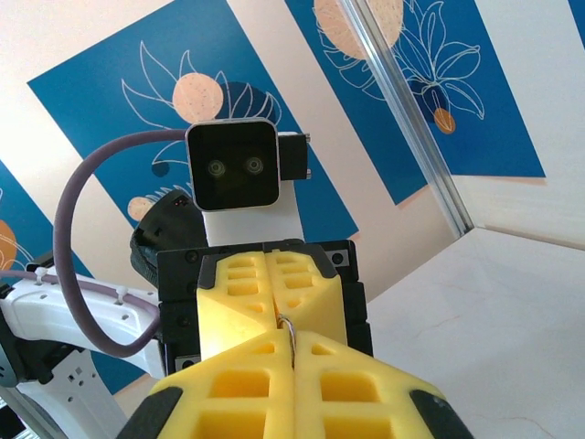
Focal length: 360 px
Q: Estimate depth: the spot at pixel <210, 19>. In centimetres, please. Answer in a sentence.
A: Looking through the camera, the spot at pixel <210, 19> is about 72.6 cm away.
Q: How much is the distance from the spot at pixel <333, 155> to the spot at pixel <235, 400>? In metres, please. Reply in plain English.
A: Straight-line distance, the spot at pixel <333, 155> to the spot at pixel <235, 400>: 0.782 m.
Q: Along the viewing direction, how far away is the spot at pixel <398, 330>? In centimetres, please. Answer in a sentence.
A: Measured from the camera, the spot at pixel <398, 330> is 66.5 cm away.
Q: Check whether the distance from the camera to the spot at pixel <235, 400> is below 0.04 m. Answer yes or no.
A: No
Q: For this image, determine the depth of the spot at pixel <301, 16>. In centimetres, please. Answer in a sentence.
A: The distance between the lens and the spot at pixel <301, 16> is 76.1 cm.
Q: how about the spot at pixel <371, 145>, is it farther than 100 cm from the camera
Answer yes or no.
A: No
